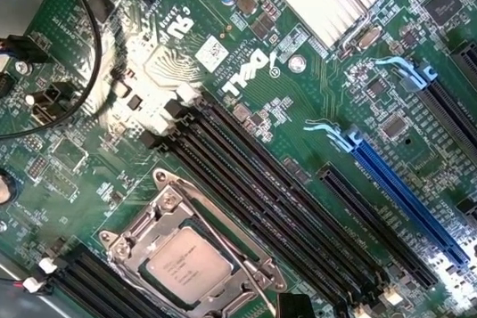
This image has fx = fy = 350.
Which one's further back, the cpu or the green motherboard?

the cpu

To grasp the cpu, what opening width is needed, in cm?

roughly 3.9 cm

